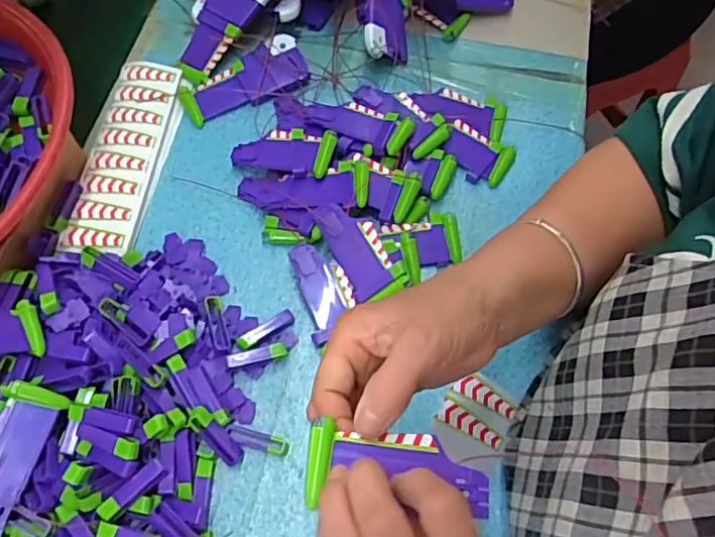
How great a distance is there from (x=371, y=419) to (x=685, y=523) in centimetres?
13.4

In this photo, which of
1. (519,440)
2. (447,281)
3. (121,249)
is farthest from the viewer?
(121,249)

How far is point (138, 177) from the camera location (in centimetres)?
48.6

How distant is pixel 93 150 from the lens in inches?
19.58

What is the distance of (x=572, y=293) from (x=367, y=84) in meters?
0.29

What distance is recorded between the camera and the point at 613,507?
0.27 m

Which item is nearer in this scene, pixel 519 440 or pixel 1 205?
pixel 519 440

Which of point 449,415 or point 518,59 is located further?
point 518,59

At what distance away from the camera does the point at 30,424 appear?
382 millimetres

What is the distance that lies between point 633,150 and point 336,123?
232mm

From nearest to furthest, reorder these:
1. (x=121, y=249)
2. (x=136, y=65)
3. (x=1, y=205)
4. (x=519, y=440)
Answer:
(x=519, y=440) → (x=1, y=205) → (x=121, y=249) → (x=136, y=65)

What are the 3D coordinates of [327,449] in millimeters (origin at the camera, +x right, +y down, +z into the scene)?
(-15, 88, 282)

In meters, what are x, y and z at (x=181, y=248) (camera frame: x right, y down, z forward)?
(-0.142, -0.016, 0.466)

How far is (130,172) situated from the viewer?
0.49m

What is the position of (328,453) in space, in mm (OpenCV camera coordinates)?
(-14, 90, 282)

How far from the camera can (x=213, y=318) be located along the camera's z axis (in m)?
0.44

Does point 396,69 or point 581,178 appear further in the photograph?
point 396,69

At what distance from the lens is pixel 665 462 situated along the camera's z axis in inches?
10.07

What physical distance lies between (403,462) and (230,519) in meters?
0.17

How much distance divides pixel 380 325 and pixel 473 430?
0.15m

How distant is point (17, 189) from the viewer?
409 millimetres

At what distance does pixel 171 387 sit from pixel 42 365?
0.291 feet

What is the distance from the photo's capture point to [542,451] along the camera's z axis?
1.105ft
